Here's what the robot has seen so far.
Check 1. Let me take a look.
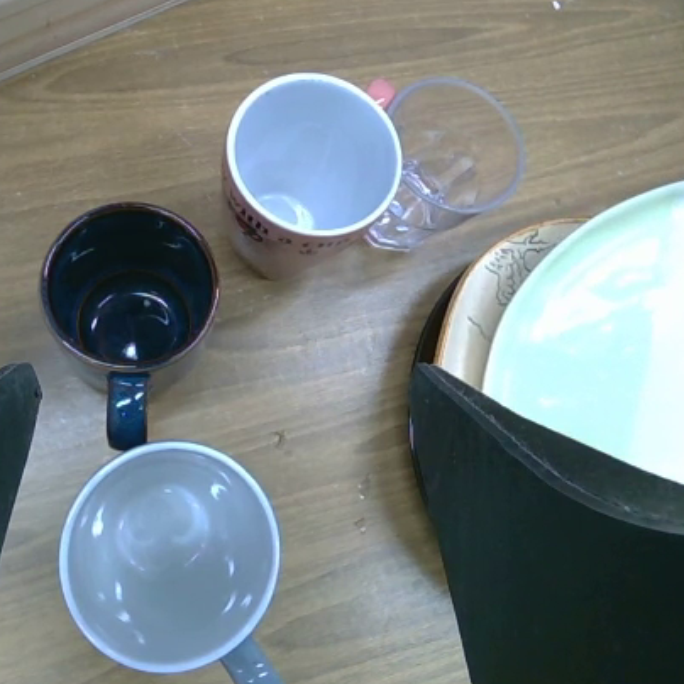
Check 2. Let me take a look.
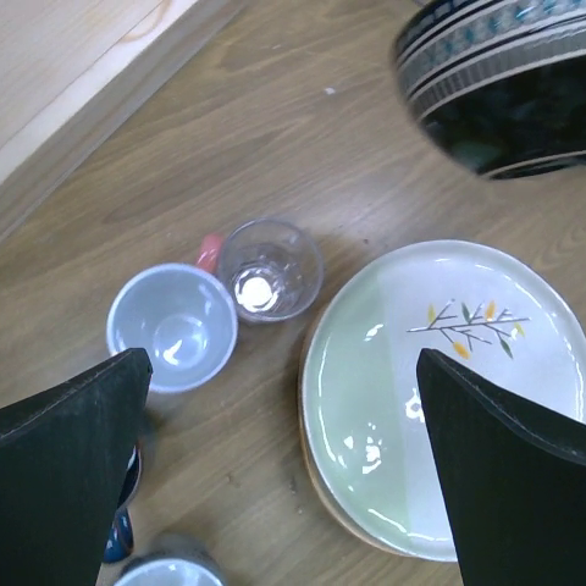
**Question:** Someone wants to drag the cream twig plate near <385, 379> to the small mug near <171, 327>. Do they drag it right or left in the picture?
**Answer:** Left

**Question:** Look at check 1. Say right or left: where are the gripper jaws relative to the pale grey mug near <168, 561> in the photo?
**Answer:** Right

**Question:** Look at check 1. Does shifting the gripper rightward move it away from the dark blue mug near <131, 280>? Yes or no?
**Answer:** Yes

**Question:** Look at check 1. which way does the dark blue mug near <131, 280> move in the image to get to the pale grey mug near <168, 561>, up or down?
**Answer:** Down

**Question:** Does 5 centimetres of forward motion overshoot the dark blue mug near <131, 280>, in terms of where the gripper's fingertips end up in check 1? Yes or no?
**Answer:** No

